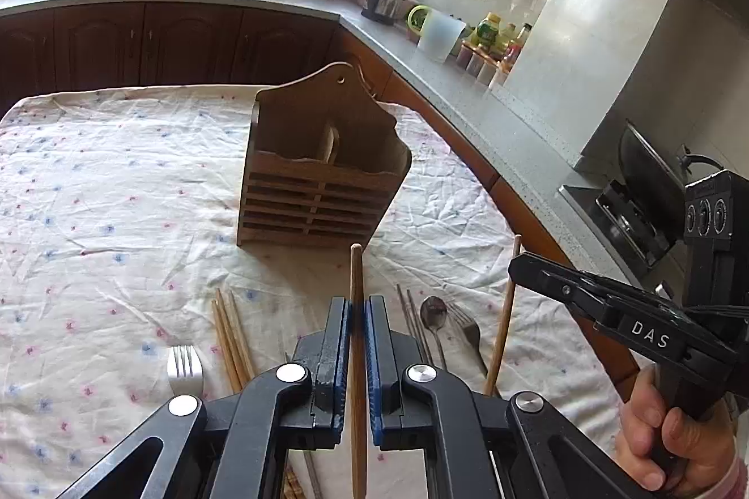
> How wide is the slatted wooden utensil holder at x=327, y=162 from the gripper's point of view?
147 mm
> Find the depth of the slatted wooden utensil holder at x=327, y=162.
298 mm
